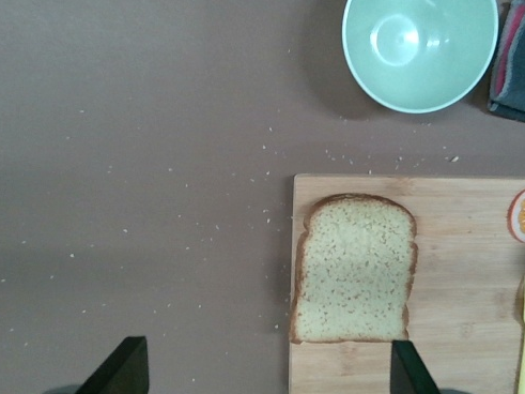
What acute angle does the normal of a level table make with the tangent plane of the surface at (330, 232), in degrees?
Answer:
84°
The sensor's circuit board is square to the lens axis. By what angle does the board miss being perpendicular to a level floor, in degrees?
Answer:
77°
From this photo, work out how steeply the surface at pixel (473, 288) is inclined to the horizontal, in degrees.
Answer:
2°
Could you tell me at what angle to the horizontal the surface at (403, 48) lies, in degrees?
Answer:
3°
